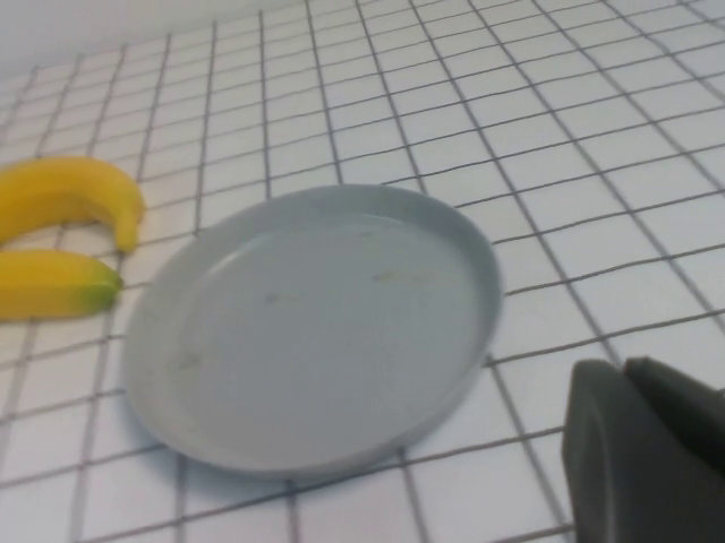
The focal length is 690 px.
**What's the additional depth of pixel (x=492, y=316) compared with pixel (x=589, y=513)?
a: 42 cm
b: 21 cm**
b

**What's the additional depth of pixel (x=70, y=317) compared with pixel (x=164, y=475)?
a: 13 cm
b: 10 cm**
b

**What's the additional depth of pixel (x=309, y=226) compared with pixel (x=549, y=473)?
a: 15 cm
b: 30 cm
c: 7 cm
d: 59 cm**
a

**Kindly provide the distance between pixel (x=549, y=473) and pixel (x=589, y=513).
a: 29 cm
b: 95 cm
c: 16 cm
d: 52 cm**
c

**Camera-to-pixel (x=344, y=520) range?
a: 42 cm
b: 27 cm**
b

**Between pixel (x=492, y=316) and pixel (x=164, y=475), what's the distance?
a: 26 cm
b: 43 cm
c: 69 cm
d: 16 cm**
d

